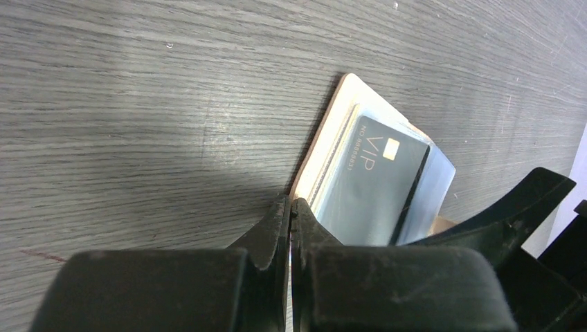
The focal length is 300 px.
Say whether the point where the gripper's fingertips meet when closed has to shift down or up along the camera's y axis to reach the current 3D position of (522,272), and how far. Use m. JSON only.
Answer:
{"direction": "down", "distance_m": 0.045}

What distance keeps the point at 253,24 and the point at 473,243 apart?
6.68 inches

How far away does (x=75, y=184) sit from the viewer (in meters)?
0.10

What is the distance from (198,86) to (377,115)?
0.10 metres

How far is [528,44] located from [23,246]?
39.8 centimetres

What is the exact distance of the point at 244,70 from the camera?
12.3 centimetres

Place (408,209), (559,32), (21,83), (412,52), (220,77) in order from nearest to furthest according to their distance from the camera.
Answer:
1. (21,83)
2. (220,77)
3. (412,52)
4. (408,209)
5. (559,32)

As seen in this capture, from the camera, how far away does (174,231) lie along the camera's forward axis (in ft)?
0.40

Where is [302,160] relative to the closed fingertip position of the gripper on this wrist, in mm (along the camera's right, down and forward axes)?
(7, -22, 3)

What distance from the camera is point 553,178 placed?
17.8 cm

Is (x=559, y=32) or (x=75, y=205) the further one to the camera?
(x=559, y=32)

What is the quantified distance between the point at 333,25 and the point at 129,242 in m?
0.13

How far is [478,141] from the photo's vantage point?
0.27m

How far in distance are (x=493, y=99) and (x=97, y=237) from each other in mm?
313

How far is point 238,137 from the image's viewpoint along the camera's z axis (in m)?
0.13

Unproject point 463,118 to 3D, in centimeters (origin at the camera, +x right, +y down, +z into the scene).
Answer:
(14.0, -4.1, 24.4)

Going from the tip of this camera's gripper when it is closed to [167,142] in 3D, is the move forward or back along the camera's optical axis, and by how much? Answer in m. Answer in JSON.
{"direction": "back", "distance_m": 0.038}

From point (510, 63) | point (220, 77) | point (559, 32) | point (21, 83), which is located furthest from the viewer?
point (559, 32)

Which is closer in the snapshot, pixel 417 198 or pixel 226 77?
pixel 226 77

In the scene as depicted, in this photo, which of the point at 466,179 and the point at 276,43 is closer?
the point at 276,43

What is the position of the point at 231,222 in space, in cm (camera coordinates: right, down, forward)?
(-2.8, 2.5, 13.6)

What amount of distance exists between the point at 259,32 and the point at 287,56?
0.66 inches

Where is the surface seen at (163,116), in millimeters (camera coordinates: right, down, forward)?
(-47, -19, 109)

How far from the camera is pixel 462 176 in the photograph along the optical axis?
269 mm

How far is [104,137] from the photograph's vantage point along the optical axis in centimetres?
9.9

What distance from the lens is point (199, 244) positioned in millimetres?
129

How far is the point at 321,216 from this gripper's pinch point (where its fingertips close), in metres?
0.02
